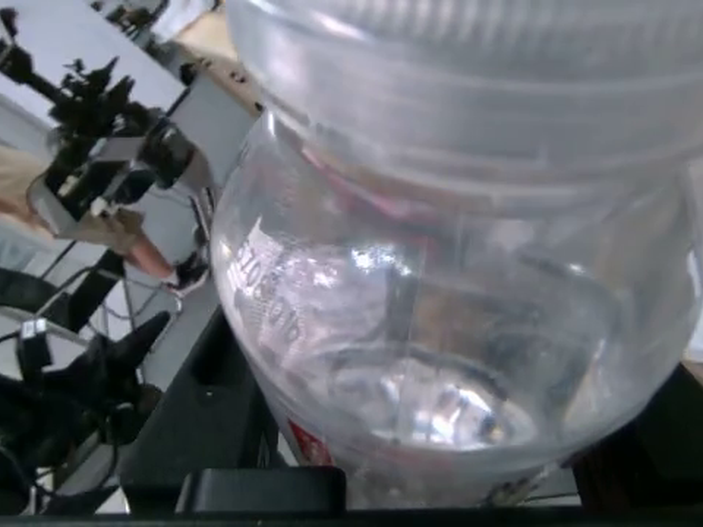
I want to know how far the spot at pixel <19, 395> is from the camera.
The camera is 16.8 inches from the spot at pixel <19, 395>.
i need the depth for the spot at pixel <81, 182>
I'd estimate 45.2 inches.
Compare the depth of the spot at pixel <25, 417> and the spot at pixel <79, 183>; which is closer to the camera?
It looks like the spot at pixel <25, 417> is nearer.
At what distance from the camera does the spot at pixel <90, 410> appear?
It's roughly 17.9 inches from the lens.
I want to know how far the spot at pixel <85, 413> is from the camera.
Approximately 17.8 inches.
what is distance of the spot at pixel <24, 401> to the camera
I'd say 16.9 inches.
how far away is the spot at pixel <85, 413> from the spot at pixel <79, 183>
34.2 inches or so.
